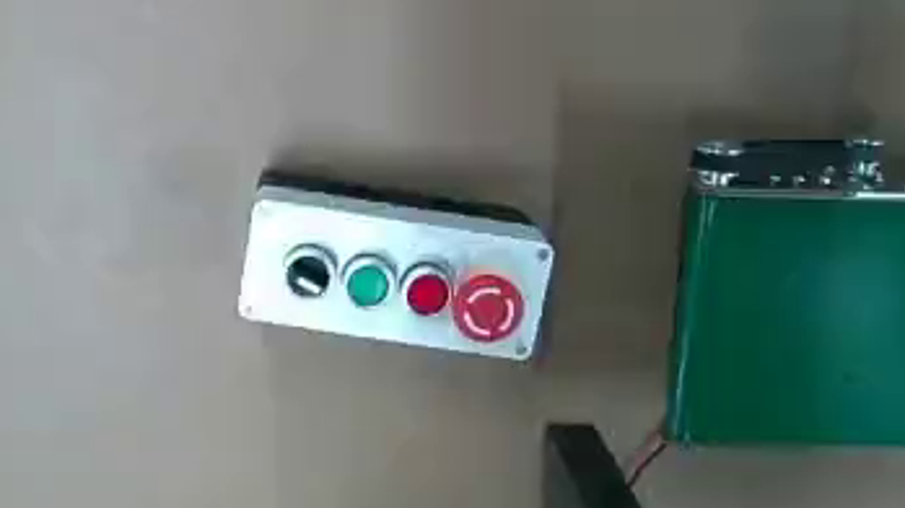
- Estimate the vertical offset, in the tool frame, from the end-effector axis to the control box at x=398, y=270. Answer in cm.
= 8.8 down
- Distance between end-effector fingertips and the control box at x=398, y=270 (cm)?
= 41.1
